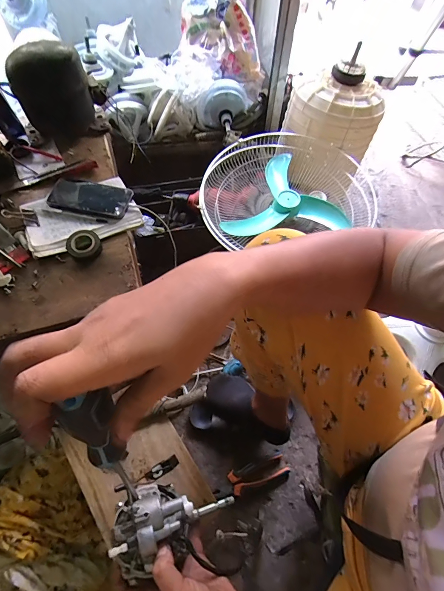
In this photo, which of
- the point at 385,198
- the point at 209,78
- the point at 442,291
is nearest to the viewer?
the point at 442,291

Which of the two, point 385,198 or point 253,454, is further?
point 385,198

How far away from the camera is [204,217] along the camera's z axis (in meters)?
0.780

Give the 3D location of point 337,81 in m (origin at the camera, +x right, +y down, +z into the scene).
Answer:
(0.320, -0.596, 0.877)

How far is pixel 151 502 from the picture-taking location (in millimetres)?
342

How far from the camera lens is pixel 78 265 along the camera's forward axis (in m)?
0.589

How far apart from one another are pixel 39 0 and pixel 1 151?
1.852 feet

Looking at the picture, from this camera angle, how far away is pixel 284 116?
100.3 cm

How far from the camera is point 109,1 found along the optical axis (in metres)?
1.121

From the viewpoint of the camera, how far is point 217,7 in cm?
84.4

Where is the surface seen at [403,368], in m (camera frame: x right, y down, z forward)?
(0.238, 0.096, 0.413)

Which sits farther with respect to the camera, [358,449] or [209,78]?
[209,78]

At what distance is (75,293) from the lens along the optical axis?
55.4 centimetres

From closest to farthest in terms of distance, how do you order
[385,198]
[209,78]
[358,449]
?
1. [358,449]
2. [209,78]
3. [385,198]

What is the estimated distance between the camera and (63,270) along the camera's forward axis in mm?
584

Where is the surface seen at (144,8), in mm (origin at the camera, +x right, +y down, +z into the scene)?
(-281, -1040, 1143)

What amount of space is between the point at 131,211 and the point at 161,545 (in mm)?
554

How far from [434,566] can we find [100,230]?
2.129 ft

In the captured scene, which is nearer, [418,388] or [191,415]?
[418,388]

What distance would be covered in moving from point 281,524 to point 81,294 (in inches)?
23.84

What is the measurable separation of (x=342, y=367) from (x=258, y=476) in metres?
0.434

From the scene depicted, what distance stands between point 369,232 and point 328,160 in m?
0.695

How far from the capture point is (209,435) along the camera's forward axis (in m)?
0.726
